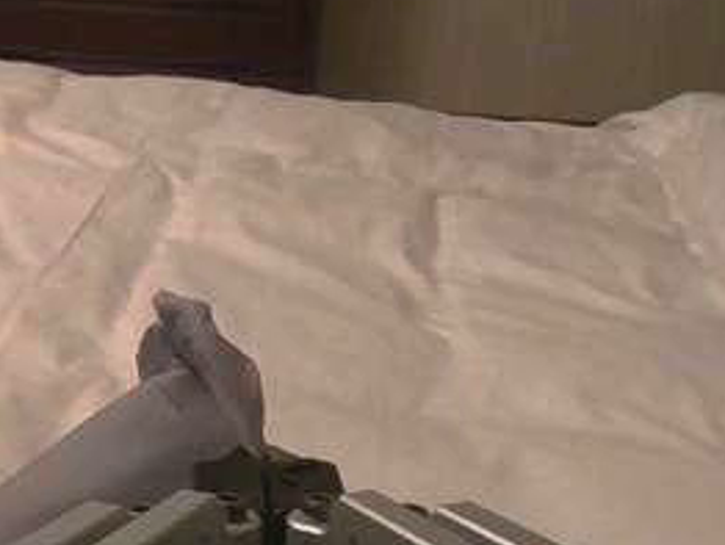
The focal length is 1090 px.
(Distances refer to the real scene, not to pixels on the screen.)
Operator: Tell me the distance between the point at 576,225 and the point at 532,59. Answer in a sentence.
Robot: That's roughly 2.50 m.
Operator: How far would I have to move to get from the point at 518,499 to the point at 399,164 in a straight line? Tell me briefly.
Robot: Just about 0.74 m.
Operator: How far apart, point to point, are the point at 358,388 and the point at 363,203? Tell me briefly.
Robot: Approximately 0.43 m.
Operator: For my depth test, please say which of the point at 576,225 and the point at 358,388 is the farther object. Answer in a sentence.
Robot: The farther one is the point at 576,225.
